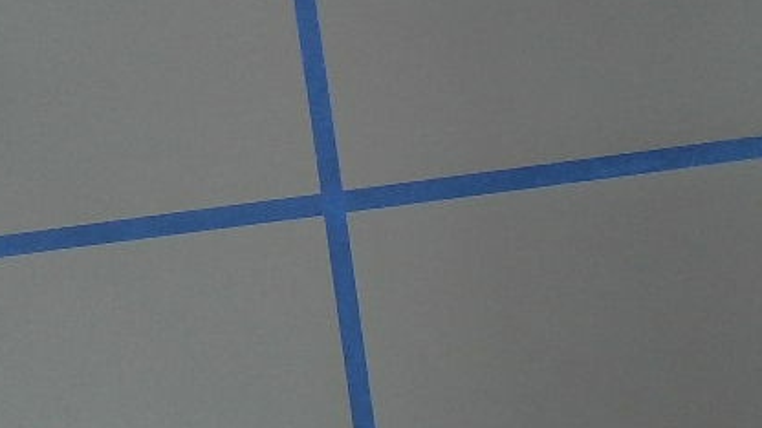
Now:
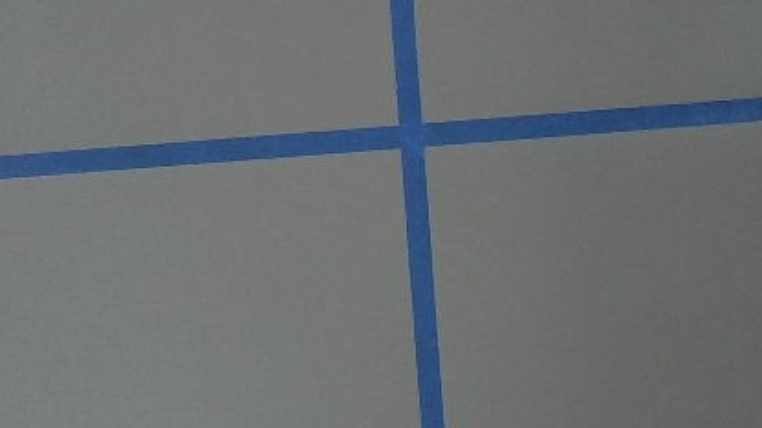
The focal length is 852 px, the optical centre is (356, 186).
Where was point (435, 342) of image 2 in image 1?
[367, 394]
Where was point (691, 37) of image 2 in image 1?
[587, 97]
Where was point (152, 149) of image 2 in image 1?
[99, 227]
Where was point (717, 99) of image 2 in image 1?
[615, 153]
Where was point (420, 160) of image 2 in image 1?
[342, 224]
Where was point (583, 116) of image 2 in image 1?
[491, 176]
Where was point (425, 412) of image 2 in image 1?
out of view
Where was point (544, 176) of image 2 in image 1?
[459, 234]
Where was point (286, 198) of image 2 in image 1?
[223, 266]
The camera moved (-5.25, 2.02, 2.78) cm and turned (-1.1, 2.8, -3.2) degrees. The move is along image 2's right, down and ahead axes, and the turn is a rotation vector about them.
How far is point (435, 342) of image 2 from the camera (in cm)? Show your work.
Same point in image 1: (367, 394)
Lens distortion: small
Without the rotation = (367, 394) rotated by (1.1, -2.8, 3.2) degrees = (314, 376)
Shift in x = 314 - 435 = -121 px
Pixels from centre = 314 - 356 = -42 px
Depth = (focal length * move right - pixels from centre * move ahead) / shift = (852 * (-5.25) - (-42) * 2.78) / (-121) = (-4473 - (-116.76)) / (-121) = -4356.24 / (-121) = 36.0 cm
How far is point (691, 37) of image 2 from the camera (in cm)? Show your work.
Same point in image 1: (587, 97)
Lens distortion: small
Without the rotation = (587, 97) rotated by (1.1, -2.8, 3.2) degrees = (548, 93)
Shift in x = 548 - 691 = -143 px
Pixels from centre = 548 - 356 = 192 px
Depth = (focal length * move right - pixels from centre * move ahead) / shift = (852 * (-5.25) - 192 * 2.78) / (-143) = (-4473 - 533.76) / (-143) = -5006.76 / (-143) = 35.0 cm
